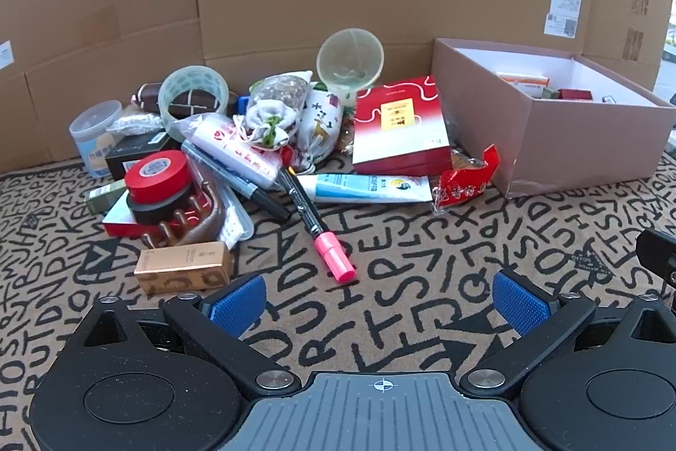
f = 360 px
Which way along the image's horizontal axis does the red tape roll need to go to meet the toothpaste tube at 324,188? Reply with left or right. right
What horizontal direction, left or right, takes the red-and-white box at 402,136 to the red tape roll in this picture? left
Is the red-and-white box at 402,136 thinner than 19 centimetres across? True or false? true
